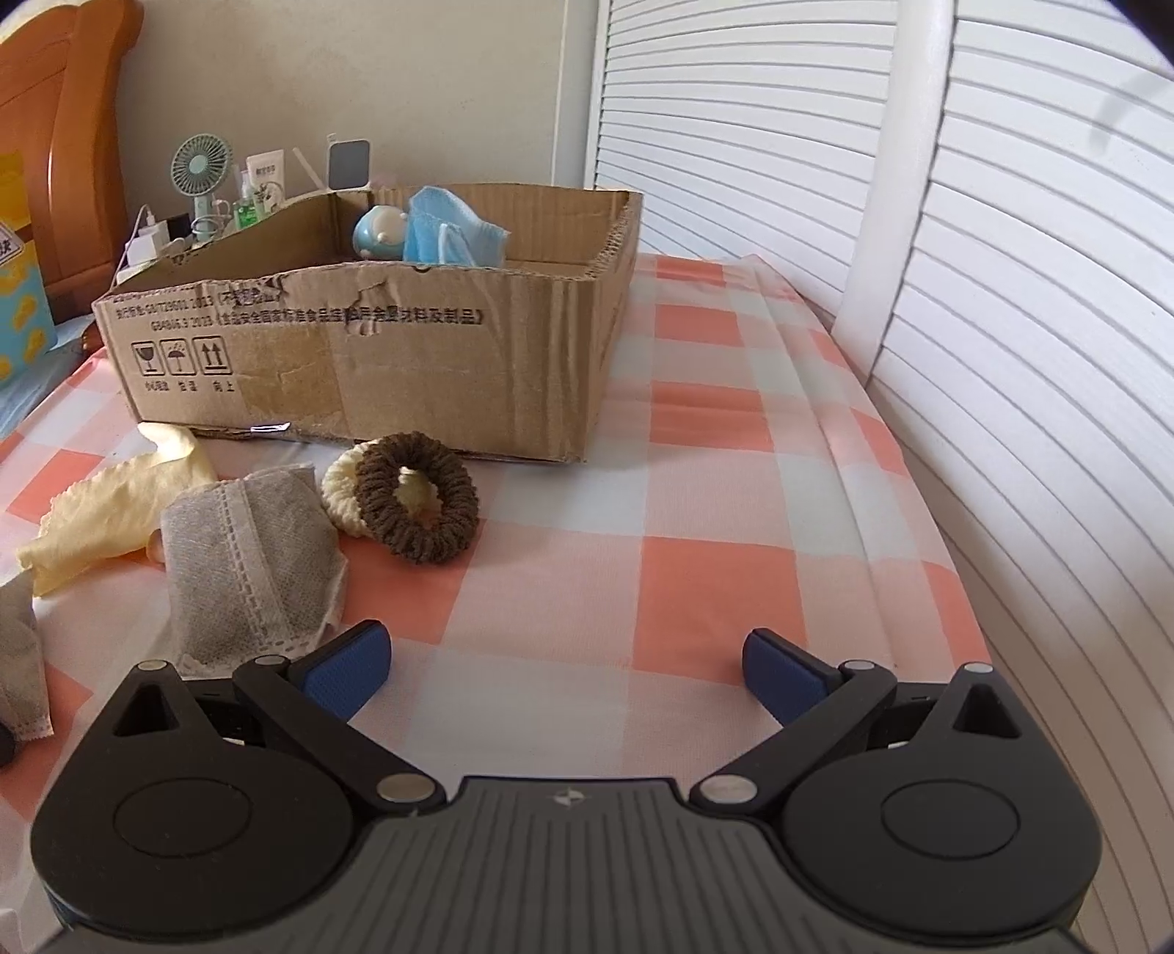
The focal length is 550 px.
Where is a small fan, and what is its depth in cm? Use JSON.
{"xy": [202, 160], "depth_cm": 55.3}
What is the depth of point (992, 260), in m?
0.22
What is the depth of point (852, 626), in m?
0.16
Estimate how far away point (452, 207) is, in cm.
22.4
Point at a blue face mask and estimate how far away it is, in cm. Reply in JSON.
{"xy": [446, 233], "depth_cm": 22.4}
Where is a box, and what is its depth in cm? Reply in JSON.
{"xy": [266, 326], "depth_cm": 18.0}
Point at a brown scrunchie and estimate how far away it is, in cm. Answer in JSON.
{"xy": [422, 544], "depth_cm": 16.7}
